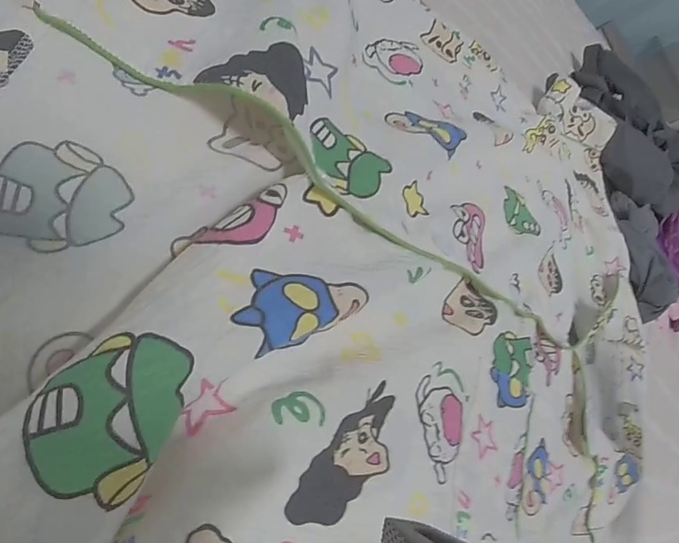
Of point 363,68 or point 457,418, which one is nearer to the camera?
point 457,418

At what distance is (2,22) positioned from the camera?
12.1 centimetres

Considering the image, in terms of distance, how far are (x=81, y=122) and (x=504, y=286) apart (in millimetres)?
260

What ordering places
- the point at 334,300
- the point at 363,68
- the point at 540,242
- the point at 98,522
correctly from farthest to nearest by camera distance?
the point at 540,242 → the point at 363,68 → the point at 334,300 → the point at 98,522

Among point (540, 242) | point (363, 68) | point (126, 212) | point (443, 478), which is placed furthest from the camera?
point (540, 242)

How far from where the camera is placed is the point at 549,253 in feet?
1.203

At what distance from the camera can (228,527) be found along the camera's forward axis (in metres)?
0.124

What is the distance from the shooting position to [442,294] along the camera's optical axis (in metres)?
0.236

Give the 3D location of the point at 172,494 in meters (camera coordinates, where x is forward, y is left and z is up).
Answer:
(0.112, 0.046, -0.067)

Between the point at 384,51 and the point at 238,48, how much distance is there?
0.133 meters

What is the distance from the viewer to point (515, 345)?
285 mm

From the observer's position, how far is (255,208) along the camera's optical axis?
0.524ft

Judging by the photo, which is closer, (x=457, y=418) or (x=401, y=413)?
(x=401, y=413)

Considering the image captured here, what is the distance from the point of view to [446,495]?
0.204 meters

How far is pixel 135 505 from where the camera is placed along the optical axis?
0.103 meters

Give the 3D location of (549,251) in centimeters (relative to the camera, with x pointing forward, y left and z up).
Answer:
(36.7, -17.6, 1.8)

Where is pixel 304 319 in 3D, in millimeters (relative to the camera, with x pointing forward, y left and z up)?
(158, 12, -17)

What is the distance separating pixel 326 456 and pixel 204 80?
0.502ft

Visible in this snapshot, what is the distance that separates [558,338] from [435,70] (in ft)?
0.711

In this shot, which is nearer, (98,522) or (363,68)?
(98,522)

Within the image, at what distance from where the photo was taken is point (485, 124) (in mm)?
336

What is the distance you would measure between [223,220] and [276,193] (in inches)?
1.03

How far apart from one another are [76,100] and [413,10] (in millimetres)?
287
